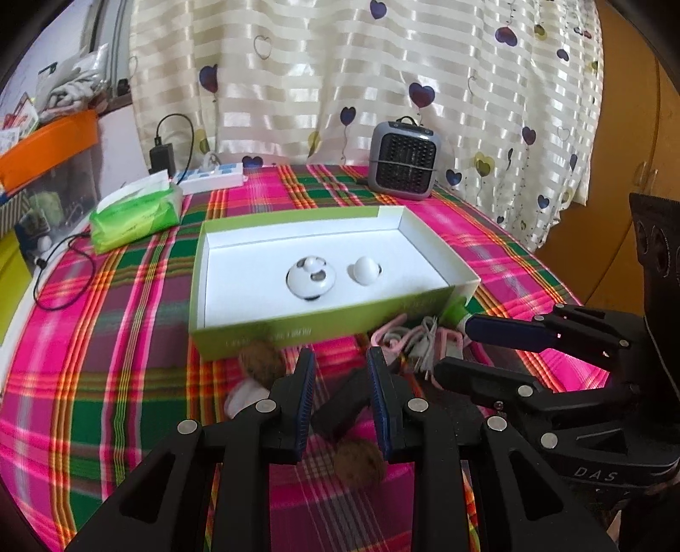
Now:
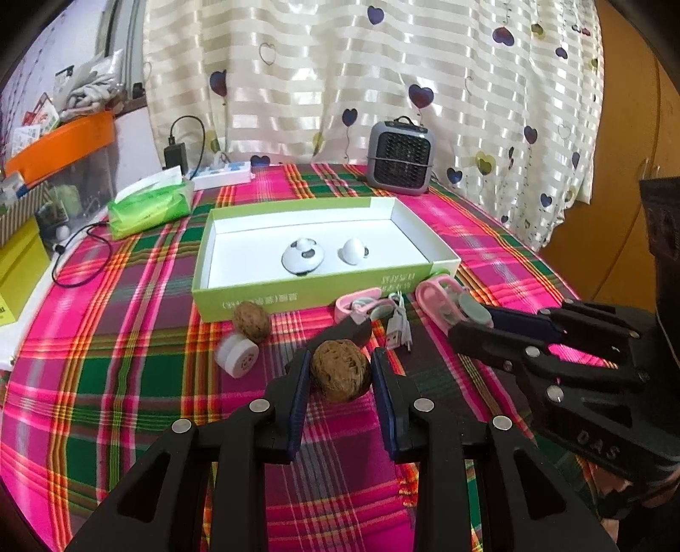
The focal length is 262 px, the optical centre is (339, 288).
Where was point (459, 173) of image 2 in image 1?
[458, 175]
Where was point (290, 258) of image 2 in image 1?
[298, 281]
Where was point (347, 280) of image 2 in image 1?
[368, 310]
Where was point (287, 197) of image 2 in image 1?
[284, 203]
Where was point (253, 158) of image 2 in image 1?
[245, 159]
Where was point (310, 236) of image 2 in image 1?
[317, 253]
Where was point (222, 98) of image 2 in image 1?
[212, 95]
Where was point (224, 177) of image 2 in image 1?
[214, 181]
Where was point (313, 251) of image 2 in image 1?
[323, 272]
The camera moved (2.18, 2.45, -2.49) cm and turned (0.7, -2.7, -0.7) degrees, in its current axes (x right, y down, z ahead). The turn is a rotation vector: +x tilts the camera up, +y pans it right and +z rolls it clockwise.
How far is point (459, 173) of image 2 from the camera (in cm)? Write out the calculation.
In image 1: (458, 175)
Lens distortion: too large to triangulate
Depth ≈ 60.6 cm
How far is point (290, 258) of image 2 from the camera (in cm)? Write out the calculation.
In image 1: (298, 281)
Lens distortion: small
With the camera's turn undone = (298, 281) rotated by (-0.7, 2.7, 0.7) degrees = (311, 284)
Disparity in y = 284 - 258 = 26 px
Pixels from centre = 284 - 288 = -4 px
Depth = (focal length · move down - pixels from centre · move ahead) / disparity = (262 · 2.45 - (-4) · (-2.49)) / 26 = (641.9 - 9.96) / 26 = 631.94 / 26 = 24.3 cm
